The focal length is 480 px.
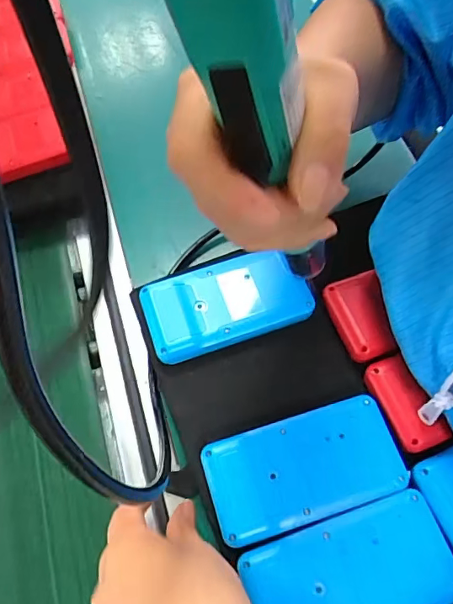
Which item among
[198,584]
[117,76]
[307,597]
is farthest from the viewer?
[117,76]

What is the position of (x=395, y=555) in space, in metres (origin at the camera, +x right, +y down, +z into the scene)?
(0.099, 0.149, 0.282)

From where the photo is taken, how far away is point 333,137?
0.165m

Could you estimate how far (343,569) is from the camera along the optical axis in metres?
0.279

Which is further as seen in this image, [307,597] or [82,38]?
[82,38]

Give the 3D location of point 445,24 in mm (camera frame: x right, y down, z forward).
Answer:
(126, -160, 277)

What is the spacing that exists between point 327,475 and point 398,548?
0.056 m

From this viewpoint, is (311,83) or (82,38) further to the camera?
(82,38)

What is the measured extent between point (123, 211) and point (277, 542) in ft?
1.235

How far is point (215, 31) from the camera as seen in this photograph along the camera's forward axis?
0.399 ft

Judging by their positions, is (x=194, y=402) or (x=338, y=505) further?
(x=194, y=402)

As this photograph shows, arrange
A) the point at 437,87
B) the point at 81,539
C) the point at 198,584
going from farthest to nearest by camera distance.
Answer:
1. the point at 81,539
2. the point at 437,87
3. the point at 198,584

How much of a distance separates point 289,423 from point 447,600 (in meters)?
0.130

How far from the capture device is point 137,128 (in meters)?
0.564

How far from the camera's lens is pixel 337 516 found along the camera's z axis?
0.291 m

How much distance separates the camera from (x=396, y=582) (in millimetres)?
277

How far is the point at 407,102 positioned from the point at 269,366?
208 millimetres

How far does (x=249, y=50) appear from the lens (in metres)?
0.133

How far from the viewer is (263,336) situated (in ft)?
1.169

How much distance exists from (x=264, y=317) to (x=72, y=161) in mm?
239

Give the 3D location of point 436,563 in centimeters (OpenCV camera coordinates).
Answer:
(12.3, 15.3, 28.0)

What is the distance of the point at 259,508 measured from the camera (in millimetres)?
293

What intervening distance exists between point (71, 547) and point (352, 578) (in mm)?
209
